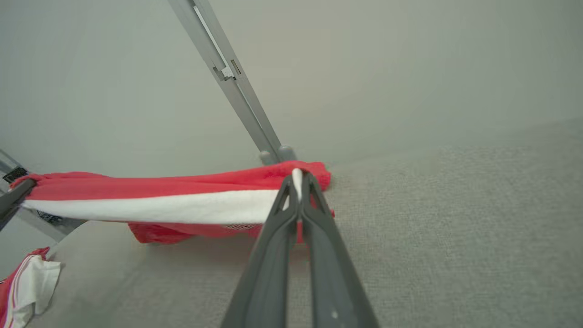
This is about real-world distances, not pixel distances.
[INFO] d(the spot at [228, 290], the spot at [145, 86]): 0.596 m
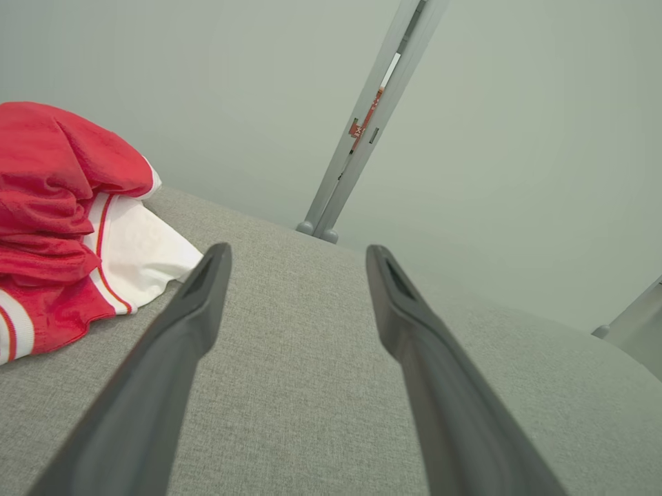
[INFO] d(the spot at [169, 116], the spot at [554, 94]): 0.787 m
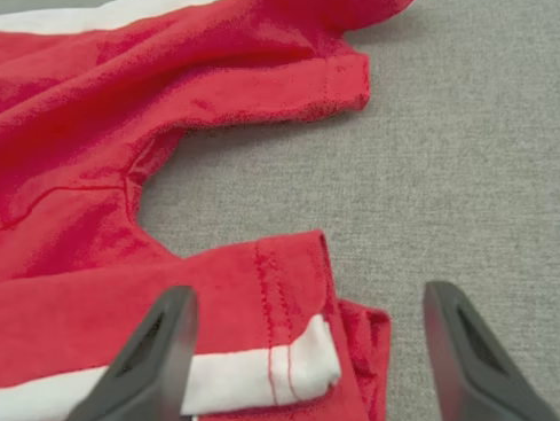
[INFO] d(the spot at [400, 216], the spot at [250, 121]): 0.066 m
